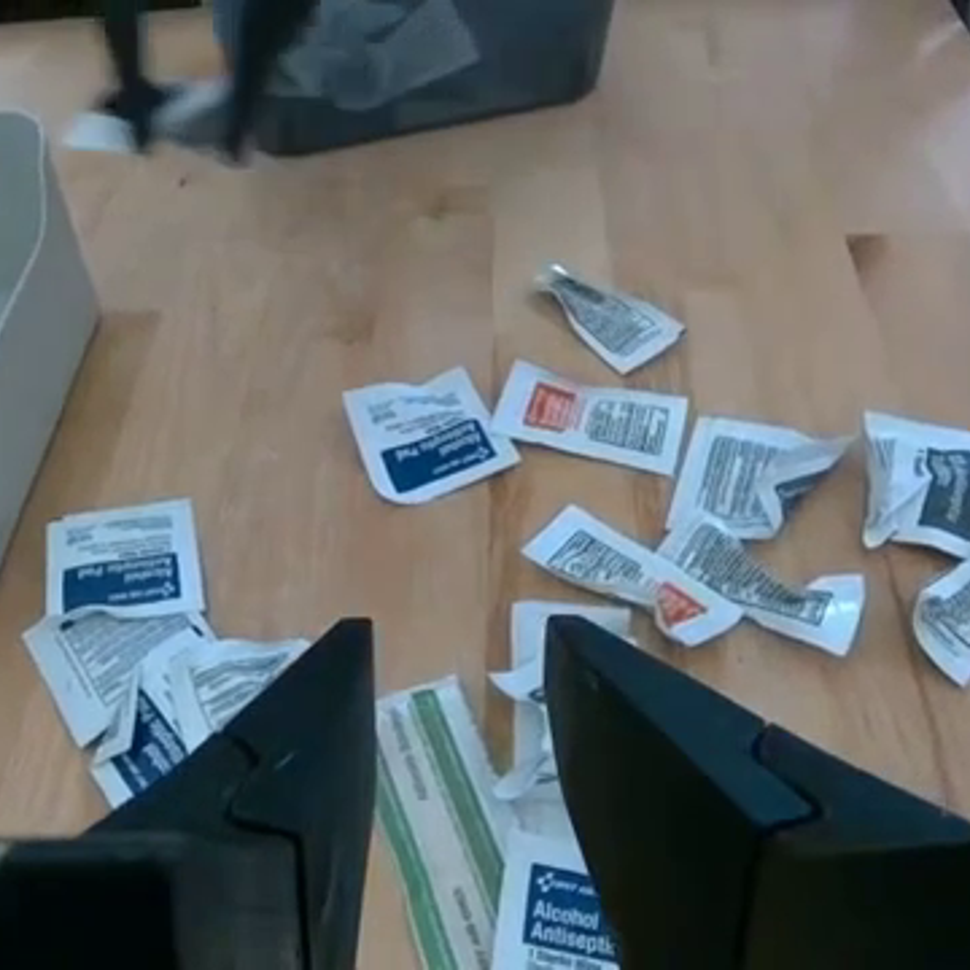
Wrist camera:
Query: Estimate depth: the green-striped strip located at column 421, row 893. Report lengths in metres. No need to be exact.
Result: ~0.22 metres
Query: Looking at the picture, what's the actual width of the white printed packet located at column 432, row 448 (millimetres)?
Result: ~48 millimetres
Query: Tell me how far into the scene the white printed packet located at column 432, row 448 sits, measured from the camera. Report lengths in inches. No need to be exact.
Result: ~12 inches
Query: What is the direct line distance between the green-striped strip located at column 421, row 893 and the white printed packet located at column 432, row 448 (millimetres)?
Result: ~146 millimetres
